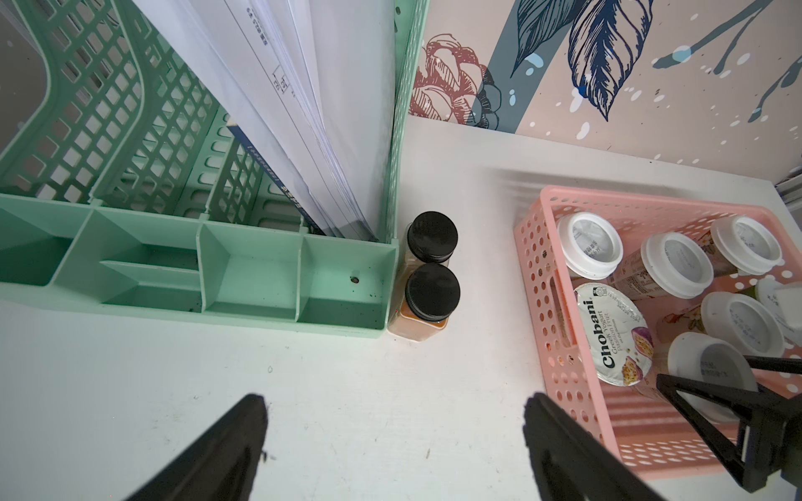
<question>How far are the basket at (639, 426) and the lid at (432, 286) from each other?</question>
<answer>29.7 cm</answer>
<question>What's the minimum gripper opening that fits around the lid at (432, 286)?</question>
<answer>4.2 cm</answer>
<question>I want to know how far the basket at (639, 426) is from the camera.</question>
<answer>30.8 cm</answer>
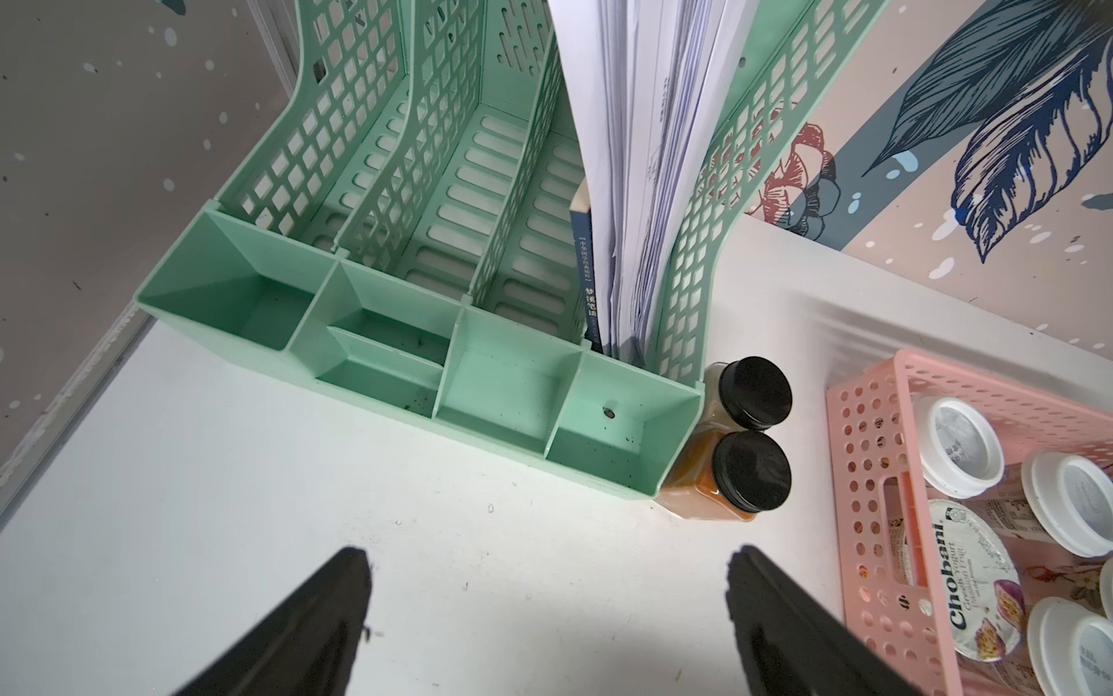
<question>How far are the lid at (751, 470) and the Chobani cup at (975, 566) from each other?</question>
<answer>21.9 cm</answer>
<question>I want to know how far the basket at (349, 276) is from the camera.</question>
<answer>25.1 cm</answer>
